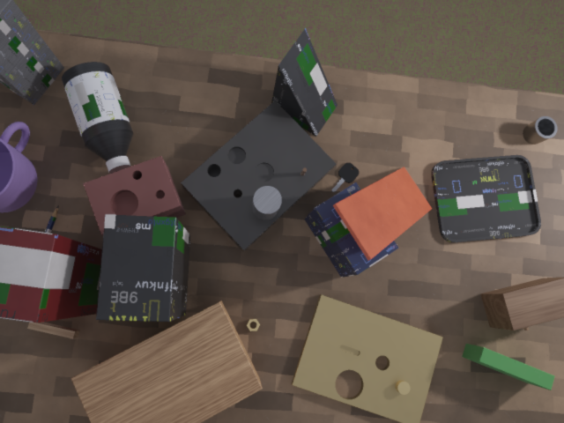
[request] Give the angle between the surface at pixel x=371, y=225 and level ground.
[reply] 44°
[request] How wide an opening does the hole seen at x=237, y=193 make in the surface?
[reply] 0.012 meters
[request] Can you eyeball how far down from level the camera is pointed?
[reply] 79°
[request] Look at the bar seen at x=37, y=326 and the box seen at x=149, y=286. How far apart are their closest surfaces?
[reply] 0.071 meters
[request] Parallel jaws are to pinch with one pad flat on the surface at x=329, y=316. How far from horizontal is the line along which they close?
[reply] 90°
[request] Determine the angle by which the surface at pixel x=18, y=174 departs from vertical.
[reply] 1°
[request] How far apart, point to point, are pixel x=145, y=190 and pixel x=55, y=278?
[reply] 0.178 meters
